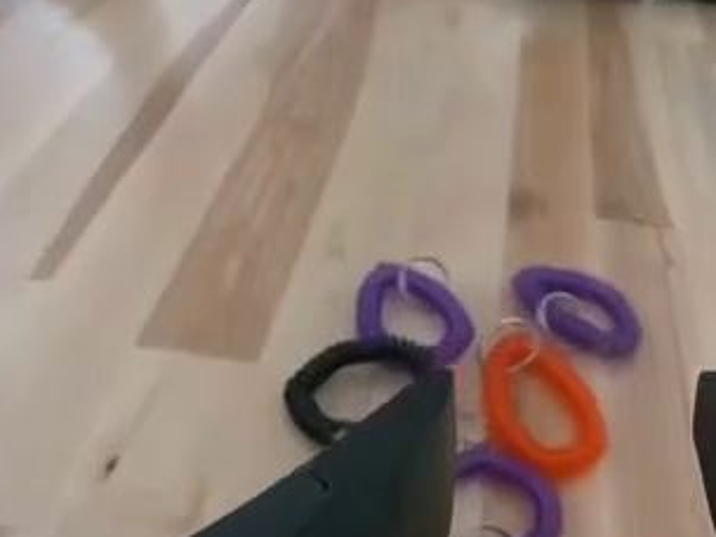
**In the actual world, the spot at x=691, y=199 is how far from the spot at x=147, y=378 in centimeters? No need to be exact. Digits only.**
27

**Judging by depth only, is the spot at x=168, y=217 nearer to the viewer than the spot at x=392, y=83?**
yes

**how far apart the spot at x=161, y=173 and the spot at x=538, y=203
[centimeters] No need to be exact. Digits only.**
18

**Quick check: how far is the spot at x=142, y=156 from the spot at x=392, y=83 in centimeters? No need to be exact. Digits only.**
14

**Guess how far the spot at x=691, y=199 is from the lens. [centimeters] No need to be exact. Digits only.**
38

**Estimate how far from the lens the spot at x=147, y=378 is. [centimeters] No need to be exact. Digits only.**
29

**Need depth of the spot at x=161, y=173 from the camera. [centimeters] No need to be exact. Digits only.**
38

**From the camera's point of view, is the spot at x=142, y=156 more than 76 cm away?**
no

